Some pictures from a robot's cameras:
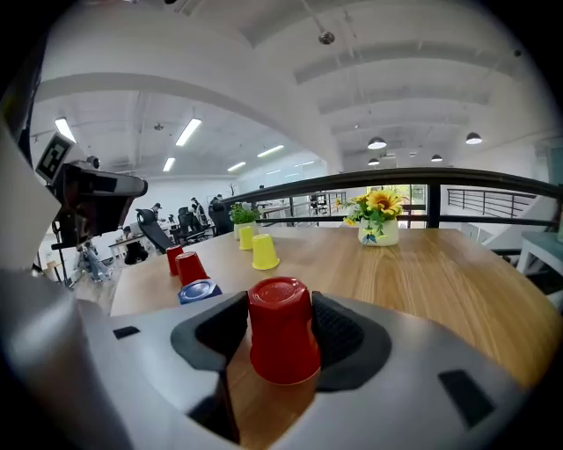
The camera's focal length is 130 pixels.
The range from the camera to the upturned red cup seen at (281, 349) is 82 mm.
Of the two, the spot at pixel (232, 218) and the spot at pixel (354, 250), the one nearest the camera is the spot at pixel (354, 250).
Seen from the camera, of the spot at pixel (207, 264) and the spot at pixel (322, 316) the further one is the spot at pixel (207, 264).
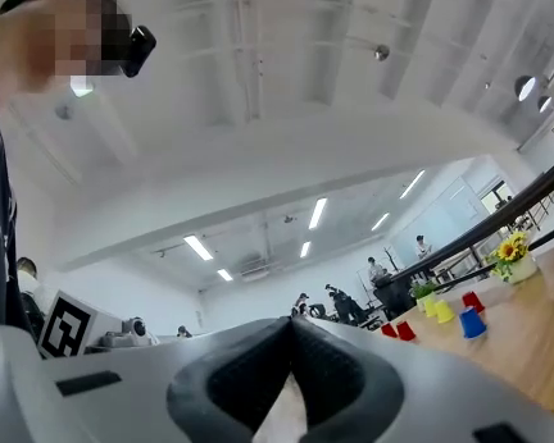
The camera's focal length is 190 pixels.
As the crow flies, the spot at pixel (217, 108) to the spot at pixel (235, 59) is 660 mm.
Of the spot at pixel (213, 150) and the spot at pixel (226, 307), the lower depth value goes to the spot at pixel (213, 150).
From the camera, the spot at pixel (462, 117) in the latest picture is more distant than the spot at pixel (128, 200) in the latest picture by 1296 mm.
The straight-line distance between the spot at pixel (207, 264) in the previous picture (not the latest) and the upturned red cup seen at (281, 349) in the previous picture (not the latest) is 382 mm.
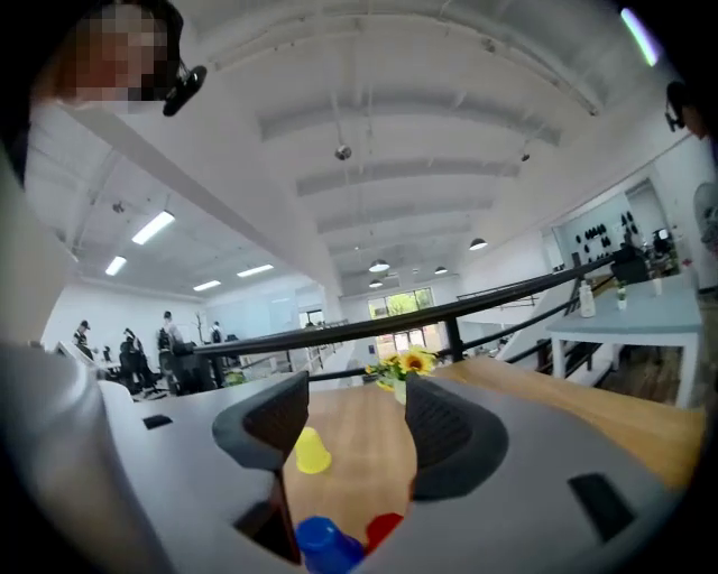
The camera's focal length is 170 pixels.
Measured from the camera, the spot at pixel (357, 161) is 2706 mm away.
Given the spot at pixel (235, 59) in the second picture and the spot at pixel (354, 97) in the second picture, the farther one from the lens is the spot at pixel (354, 97) in the second picture.
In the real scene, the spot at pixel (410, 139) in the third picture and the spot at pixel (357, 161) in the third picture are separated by 1052 mm, point to point.
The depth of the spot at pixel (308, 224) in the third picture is 3789 mm.
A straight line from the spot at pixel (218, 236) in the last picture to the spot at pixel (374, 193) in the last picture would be 3893 mm long.
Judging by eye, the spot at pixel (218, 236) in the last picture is 3315 mm from the camera.
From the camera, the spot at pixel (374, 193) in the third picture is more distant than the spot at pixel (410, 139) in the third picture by 1278 mm.
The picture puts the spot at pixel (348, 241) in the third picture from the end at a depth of 417 mm.
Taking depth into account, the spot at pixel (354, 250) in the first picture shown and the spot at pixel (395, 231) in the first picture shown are 132 mm apart.
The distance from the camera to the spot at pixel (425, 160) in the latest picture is 2821 mm.
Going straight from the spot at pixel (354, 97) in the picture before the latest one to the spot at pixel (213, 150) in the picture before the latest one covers 2555 mm.
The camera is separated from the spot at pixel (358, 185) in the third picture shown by 3314 mm.
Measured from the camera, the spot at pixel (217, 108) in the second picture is 2223 mm away.
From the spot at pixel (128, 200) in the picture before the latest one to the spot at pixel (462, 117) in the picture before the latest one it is 6529 mm.
